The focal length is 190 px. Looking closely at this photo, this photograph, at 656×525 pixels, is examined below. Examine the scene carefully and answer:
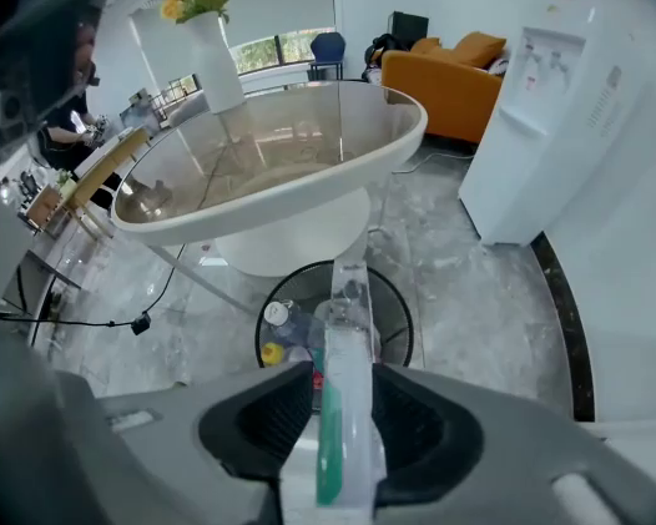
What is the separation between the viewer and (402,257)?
64.5 cm

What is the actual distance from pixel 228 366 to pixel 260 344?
0.358 meters

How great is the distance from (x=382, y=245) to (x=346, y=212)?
0.243 meters

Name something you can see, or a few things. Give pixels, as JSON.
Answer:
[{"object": "bin", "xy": [407, 311]}]

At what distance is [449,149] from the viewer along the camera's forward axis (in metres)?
1.066

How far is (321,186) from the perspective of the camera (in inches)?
5.91

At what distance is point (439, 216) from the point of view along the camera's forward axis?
2.415ft

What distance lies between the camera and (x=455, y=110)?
0.731 meters

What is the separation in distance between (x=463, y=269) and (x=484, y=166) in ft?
1.390

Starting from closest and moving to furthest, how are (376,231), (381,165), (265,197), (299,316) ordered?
1. (265,197)
2. (381,165)
3. (299,316)
4. (376,231)

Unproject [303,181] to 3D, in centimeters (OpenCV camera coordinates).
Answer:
(-2.0, -6.5, 14.5)

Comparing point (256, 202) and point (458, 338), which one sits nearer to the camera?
point (256, 202)

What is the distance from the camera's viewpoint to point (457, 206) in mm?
763

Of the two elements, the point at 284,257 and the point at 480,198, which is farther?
the point at 480,198

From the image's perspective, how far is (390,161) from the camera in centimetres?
16.9

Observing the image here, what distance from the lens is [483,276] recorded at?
1.866 ft

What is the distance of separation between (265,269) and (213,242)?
0.511m

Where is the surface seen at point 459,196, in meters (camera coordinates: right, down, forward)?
(0.621, -0.322, 0.755)
